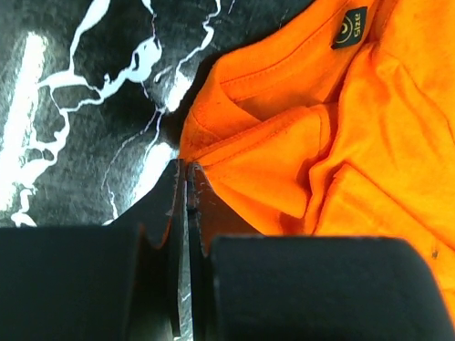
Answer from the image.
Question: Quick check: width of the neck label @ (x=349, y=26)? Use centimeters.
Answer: Around 1cm.

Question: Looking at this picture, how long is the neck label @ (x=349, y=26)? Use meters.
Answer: Around 0.02m.

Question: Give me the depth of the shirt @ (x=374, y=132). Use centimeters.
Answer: Around 18cm.

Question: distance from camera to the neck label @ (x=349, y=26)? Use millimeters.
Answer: Around 162mm.

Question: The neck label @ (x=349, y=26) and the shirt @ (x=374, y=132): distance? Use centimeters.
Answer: Around 5cm.

